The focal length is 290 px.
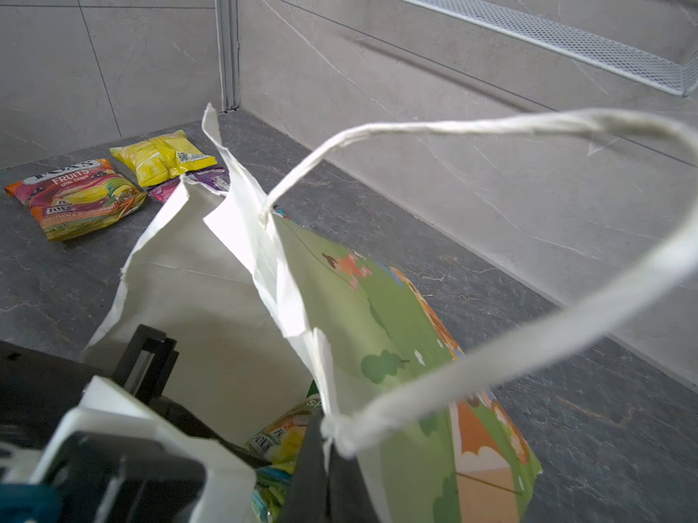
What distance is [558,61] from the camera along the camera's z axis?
400 mm

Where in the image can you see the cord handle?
(608,290)

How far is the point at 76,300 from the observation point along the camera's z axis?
320 mm

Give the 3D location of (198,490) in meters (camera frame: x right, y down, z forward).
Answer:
(-0.038, 0.054, 0.071)

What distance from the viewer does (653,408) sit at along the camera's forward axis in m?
0.413

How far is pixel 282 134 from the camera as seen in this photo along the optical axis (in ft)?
2.250

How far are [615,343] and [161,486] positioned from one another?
608 millimetres

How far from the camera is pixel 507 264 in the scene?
550mm

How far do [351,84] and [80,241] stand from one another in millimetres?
513

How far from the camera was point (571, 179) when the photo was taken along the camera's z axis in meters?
0.448

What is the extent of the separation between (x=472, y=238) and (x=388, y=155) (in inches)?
8.76

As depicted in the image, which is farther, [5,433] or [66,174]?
[66,174]

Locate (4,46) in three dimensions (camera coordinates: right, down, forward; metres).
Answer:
(-0.536, -0.315, 0.416)

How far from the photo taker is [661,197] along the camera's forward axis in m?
0.406

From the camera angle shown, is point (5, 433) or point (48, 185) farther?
point (48, 185)

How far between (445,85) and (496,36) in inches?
3.30

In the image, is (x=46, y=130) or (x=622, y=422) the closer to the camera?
(x=622, y=422)

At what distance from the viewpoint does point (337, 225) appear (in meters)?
0.511
